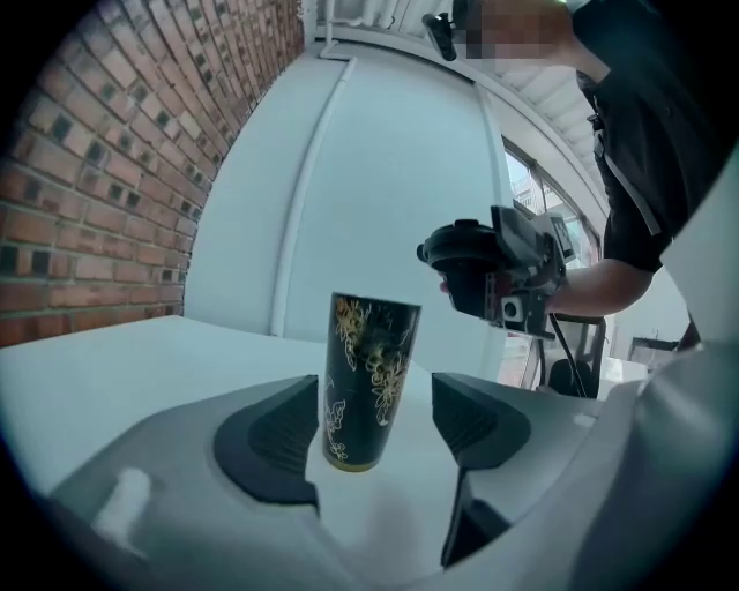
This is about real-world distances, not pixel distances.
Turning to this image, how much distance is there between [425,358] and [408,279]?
32.4 cm

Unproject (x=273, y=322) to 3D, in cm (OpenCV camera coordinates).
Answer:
(-34.1, 10.4, 54.0)

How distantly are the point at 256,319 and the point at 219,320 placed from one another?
0.154 m

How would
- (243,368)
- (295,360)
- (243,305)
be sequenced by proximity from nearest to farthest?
(243,368), (295,360), (243,305)

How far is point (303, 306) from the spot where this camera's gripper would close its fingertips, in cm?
52.9

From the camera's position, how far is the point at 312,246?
1.899ft

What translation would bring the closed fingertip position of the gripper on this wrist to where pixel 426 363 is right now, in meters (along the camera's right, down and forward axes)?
(0.209, 0.236, 0.552)

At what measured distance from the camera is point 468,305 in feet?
0.681

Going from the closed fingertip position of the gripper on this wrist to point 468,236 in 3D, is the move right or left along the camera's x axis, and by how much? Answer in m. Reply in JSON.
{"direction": "right", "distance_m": 0.083}

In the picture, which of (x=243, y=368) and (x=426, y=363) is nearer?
(x=243, y=368)

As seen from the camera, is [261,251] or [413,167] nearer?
[261,251]

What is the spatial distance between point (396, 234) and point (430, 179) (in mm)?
318

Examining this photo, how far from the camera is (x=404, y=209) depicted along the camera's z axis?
0.638 metres

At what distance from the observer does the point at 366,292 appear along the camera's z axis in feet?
2.019

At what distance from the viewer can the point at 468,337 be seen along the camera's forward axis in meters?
0.698

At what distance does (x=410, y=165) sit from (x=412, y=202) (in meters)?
0.184

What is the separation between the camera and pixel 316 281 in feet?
1.915

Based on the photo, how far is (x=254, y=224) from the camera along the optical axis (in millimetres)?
529

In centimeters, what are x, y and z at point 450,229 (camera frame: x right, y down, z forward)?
(7.7, -6.3, 15.9)

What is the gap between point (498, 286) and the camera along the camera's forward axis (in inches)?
7.06

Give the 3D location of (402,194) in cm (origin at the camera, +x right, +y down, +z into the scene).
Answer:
(11.6, -39.1, 63.5)

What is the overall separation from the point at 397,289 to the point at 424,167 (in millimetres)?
553

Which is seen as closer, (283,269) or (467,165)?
(283,269)

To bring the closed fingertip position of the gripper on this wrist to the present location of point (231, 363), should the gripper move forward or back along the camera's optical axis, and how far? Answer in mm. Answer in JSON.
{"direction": "forward", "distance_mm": 183}

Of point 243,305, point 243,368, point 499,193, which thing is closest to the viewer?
point 243,368

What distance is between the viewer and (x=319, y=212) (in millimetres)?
581

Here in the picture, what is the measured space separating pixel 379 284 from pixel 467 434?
57.5cm
